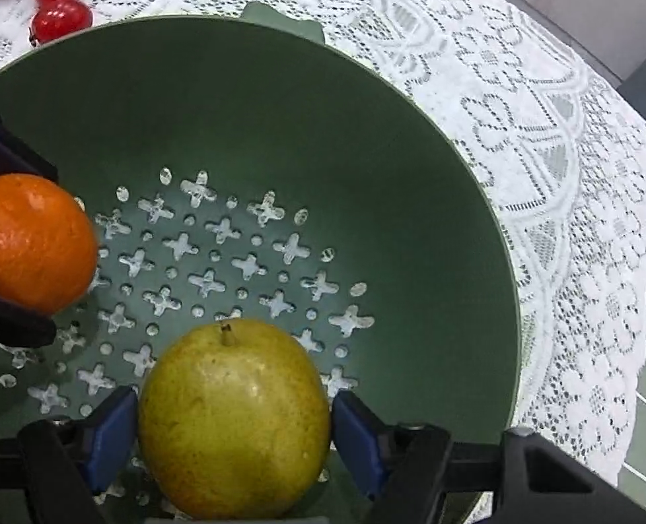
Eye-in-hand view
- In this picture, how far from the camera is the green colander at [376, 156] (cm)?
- 18.7 cm.
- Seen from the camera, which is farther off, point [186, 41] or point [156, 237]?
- Point [156, 237].
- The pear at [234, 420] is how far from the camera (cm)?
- 11.8 cm.
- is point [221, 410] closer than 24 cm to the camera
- Yes.
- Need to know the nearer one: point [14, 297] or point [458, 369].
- Point [14, 297].
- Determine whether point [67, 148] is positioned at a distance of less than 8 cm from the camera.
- No.
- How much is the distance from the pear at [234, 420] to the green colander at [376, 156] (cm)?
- 11.4 cm.
